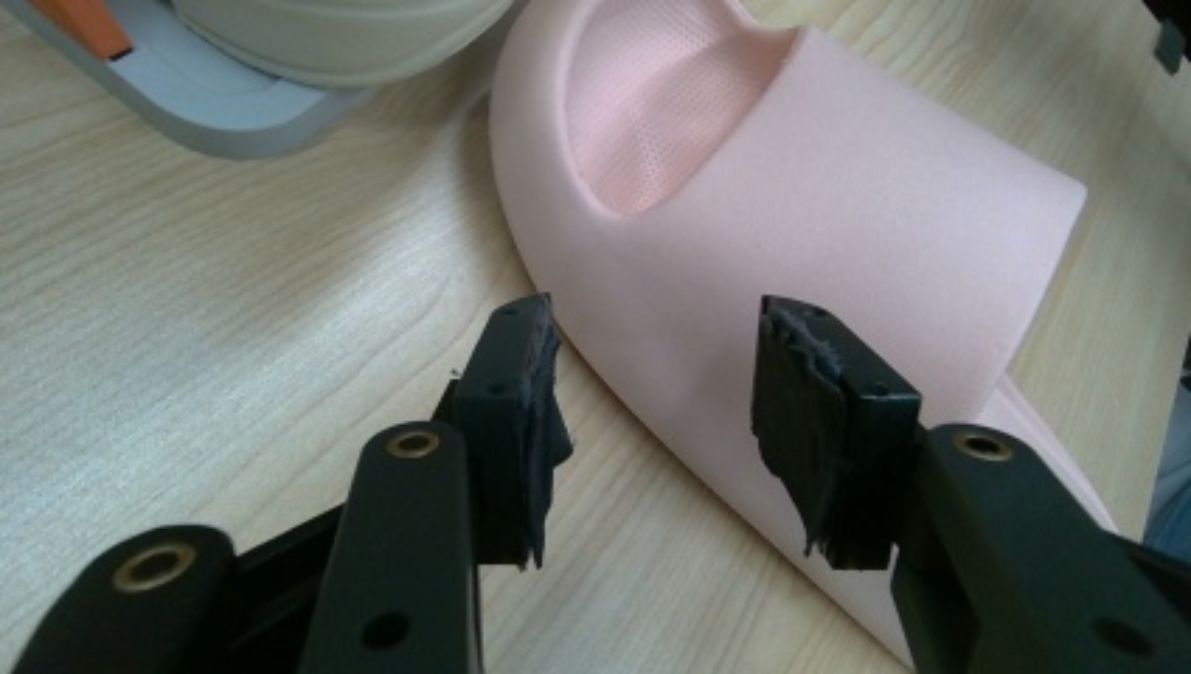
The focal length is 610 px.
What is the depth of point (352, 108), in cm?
15.5
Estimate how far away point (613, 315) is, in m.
0.142
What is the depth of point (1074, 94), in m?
0.327
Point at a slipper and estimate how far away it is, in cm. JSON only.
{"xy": [728, 169], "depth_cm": 13.1}
